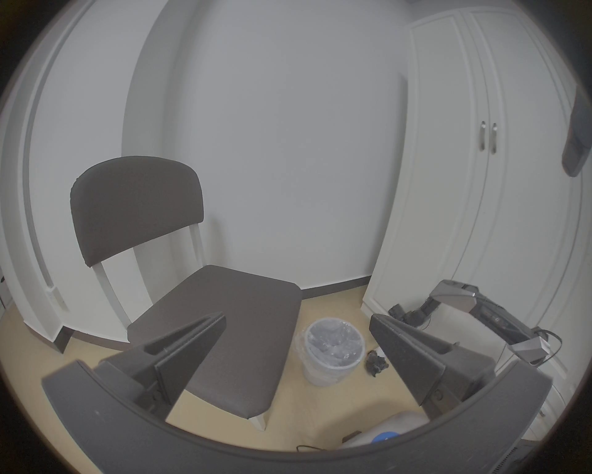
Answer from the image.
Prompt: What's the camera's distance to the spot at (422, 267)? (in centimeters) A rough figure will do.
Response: About 58 cm

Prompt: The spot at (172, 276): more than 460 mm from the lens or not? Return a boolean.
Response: True

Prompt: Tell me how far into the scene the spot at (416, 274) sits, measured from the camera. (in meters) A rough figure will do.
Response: About 0.61 m

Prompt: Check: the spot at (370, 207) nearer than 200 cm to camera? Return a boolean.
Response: True

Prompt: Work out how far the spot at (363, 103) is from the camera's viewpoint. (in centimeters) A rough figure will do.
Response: About 66 cm

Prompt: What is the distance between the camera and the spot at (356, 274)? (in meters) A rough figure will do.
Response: About 1.14 m

